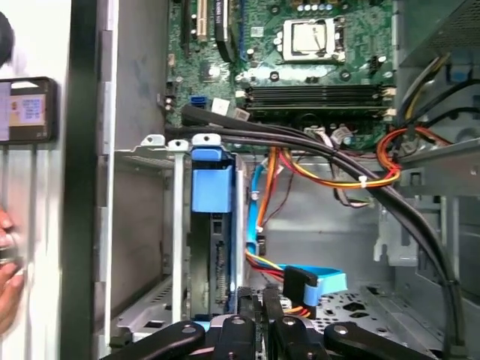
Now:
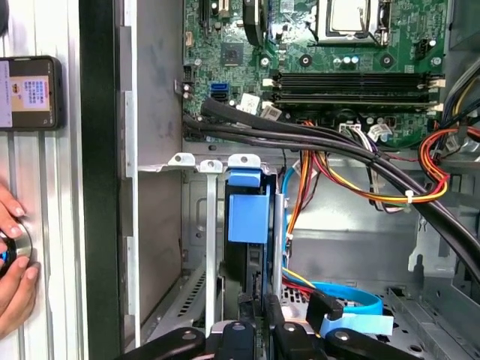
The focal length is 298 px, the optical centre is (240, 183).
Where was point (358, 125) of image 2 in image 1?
[322, 129]
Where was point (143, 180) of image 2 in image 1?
[122, 172]
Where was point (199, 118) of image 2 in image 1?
[179, 127]
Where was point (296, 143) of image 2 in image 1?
[263, 140]
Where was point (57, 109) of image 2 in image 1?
[50, 124]
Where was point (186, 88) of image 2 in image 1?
[168, 101]
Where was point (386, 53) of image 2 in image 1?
[344, 69]
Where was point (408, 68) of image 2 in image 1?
[364, 81]
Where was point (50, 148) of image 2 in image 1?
[42, 160]
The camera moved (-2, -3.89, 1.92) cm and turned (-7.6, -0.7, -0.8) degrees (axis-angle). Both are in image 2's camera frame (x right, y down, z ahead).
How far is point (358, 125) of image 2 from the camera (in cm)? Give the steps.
In image 1: (322, 129)
Lens distortion: small
Without the rotation = (322, 129) rotated by (7.6, 0.7, 0.8) degrees = (330, 88)
Parallax in y = 88 - 125 = -37 px
Pixels from centre = 88 - 183 = -95 px
Depth = (focal length · move down - pixels from centre · move ahead) / parallax = (298 · (-3.89) - (-95) · 1.92) / (-37) = (-1159.22 - (-182.4)) / (-37) = -976.82 / (-37) = 26.4 cm
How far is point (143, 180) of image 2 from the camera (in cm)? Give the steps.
In image 1: (122, 172)
Lens distortion: small
Without the rotation = (122, 172) rotated by (7.6, 0.7, 0.8) degrees = (125, 130)
Parallax in y = 130 - 180 = -50 px
Pixels from centre = 130 - 183 = -53 px
Depth = (focal length · move down - pixels from centre · move ahead) / parallax = (298 · (-3.89) - (-53) · 1.92) / (-50) = (-1159.22 - (-101.76)) / (-50) = -1057.46 / (-50) = 21.1 cm
